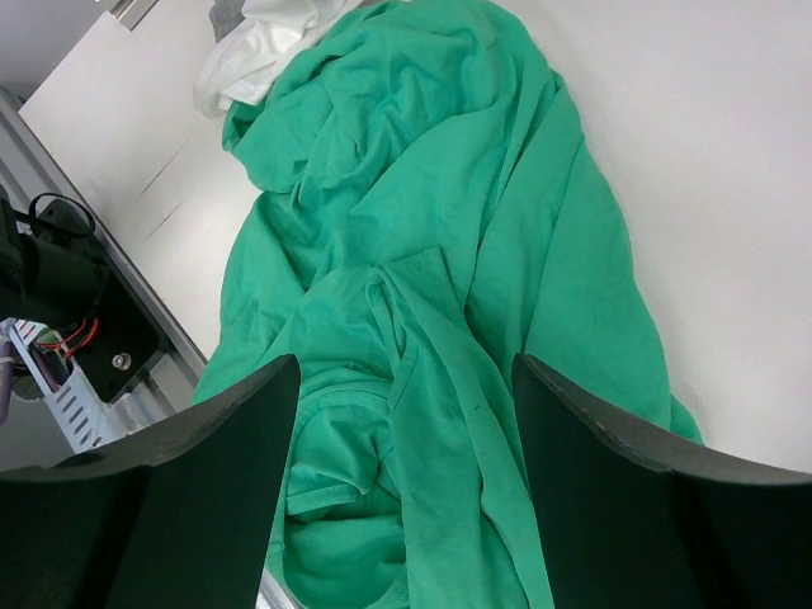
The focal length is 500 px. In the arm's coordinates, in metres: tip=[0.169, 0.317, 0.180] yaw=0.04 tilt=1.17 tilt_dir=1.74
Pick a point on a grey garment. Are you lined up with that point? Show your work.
Grey garment: pixel (226, 24)
Spot straight below the gripper: (468, 400)
Offset right in the image ≈ -0.197 m
Offset up in the image ≈ 0.319 m
Image right, in the arm's axes = (cos(yaw), sin(yaw)) = (cos(0.04), sin(0.04)) = (0.999, 0.040)
Image up, in the arm's axes = (-sin(yaw), cos(yaw)) = (-0.040, 0.999)
Move = offset right * image right + offset up * image up = -0.197 * (0.999, 0.040) + 0.319 * (-0.040, 0.999) = (-0.210, 0.311) m
Target = tip + move = (0.169, 0.317) + (-0.210, 0.311) = (-0.041, 0.628) m
Distance to move = sqrt((-0.210)^2 + 0.311^2) = 0.375 m
Lined up (within 0.02 m)? 0.375 >= 0.02, so no
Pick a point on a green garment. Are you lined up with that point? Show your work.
Green garment: pixel (433, 234)
Spot straight below the gripper: (468, 400)
Offset right in the image ≈ -0.025 m
Offset up in the image ≈ 0.108 m
Image right, in the arm's axes = (cos(yaw), sin(yaw)) = (cos(0.04), sin(0.04)) = (0.999, 0.040)
Image up, in the arm's axes = (-sin(yaw), cos(yaw)) = (-0.040, 0.999)
Move = offset right * image right + offset up * image up = -0.025 * (0.999, 0.040) + 0.108 * (-0.040, 0.999) = (-0.029, 0.107) m
Target = tip + move = (0.169, 0.317) + (-0.029, 0.107) = (0.140, 0.424) m
Distance to move = sqrt((-0.029)^2 + 0.107^2) = 0.111 m
Lined up (within 0.02 m)? 0.111 >= 0.02, so no
